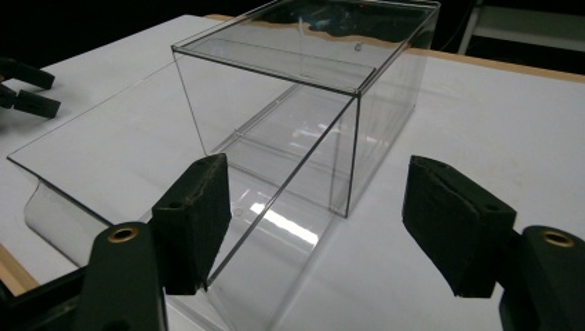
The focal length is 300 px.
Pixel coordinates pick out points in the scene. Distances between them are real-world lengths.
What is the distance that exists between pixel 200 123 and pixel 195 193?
213 millimetres

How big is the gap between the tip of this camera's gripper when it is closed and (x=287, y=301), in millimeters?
115

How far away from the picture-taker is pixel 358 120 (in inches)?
6.82

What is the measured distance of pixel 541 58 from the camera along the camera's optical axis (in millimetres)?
1457

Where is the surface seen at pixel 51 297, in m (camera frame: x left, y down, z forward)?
(0.047, 0.026, 0.058)

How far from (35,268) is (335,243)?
22.4 cm

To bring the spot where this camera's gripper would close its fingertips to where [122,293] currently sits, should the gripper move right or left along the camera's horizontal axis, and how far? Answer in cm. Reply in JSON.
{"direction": "left", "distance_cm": 3.8}

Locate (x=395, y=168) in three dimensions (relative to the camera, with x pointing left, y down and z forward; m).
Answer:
(-0.095, 0.003, 0.277)

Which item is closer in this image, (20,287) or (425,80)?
(20,287)

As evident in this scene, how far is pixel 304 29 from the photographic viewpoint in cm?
34.6

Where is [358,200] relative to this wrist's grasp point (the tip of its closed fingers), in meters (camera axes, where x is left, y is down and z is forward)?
(-0.046, 0.023, 0.139)

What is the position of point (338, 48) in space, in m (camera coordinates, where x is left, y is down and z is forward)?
(-0.055, -0.136, 0.351)

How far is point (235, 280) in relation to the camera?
0.674ft

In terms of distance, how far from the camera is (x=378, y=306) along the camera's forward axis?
188 mm

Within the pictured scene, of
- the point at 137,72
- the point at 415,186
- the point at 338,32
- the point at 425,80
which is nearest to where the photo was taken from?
the point at 415,186

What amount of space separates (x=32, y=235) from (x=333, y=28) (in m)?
0.348

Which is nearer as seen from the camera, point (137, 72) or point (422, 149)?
point (422, 149)

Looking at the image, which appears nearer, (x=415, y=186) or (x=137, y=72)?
(x=415, y=186)

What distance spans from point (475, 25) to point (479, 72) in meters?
1.343

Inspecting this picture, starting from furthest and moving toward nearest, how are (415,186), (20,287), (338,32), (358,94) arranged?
(338,32) → (20,287) → (358,94) → (415,186)

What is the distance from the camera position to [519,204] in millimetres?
240

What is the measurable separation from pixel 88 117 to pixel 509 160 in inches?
14.19

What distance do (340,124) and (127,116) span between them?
0.592 feet

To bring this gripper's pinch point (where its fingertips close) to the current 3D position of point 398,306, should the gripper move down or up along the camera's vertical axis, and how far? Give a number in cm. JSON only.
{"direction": "down", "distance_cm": 8.2}

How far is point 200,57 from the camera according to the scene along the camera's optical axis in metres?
0.216

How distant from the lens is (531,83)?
378 millimetres

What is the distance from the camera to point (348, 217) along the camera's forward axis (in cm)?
23.9
